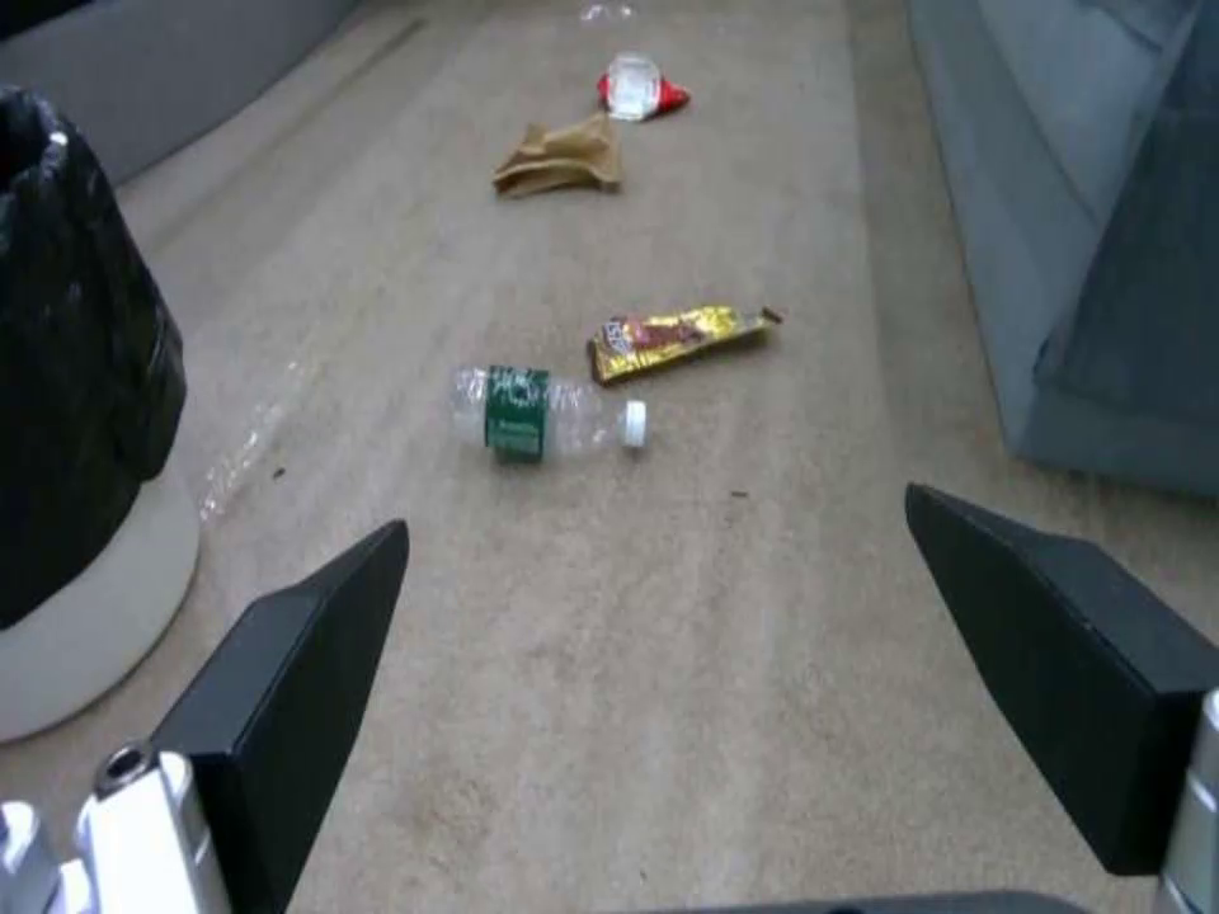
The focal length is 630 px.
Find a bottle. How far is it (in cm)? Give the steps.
Pixel: (527, 414)
Opposite edges: (451, 406), (645, 426)
Apparent size = √((645 − 451)² + (426 − 406)²) = 195 px
True size ≈ 17.7 cm
Depth = focal length × true size ÷ apparent size = 630 × 17.7 ÷ 195 = 57.2 cm
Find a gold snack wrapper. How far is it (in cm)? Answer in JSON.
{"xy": [629, 347], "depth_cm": 66.0}
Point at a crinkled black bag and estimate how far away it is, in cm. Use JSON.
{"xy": [90, 340], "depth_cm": 38.5}
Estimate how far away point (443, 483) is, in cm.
57.4
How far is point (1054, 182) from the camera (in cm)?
48.3
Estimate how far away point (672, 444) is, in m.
0.59
